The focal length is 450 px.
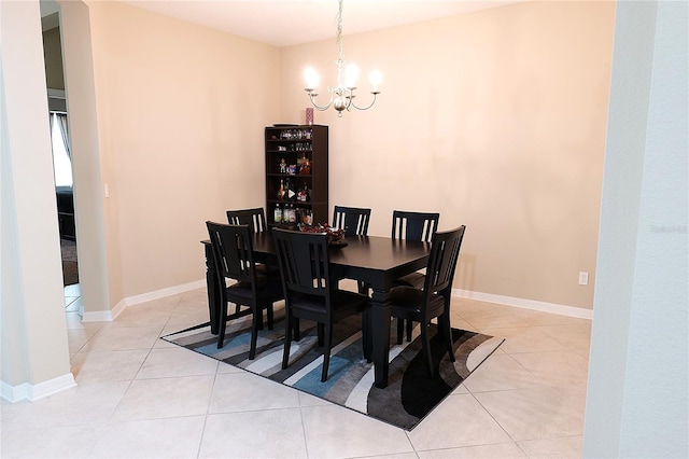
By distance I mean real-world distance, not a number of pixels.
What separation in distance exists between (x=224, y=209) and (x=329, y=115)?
5.47 ft

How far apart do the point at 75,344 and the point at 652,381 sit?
3.69 m

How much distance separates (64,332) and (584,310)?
4.04 m

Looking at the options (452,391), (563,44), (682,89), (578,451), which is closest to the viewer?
(682,89)

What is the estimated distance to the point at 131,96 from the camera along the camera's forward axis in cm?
425

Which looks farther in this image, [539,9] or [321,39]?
[321,39]

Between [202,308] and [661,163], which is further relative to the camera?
[202,308]

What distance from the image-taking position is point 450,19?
4.46 meters

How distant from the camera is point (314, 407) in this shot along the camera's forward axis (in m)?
2.52

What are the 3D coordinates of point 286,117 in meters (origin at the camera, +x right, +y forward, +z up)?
(-0.74, 5.79, 1.42)

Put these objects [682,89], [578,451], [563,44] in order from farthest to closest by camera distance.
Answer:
[563,44], [578,451], [682,89]

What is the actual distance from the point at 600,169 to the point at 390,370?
98.6 inches

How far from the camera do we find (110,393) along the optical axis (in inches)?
105

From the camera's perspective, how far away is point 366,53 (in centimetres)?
501

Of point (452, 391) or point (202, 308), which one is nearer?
point (452, 391)

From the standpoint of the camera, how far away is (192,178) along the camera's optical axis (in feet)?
16.0

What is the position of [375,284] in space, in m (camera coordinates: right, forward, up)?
(0.18, 2.68, -0.33)

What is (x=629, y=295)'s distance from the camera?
33.4 inches

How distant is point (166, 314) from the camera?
4.13 m

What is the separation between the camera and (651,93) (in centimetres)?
79

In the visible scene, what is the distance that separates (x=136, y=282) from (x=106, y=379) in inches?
68.2

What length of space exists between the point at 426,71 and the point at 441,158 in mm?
905

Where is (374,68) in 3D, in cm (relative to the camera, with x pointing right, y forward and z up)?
(32, 497, 177)
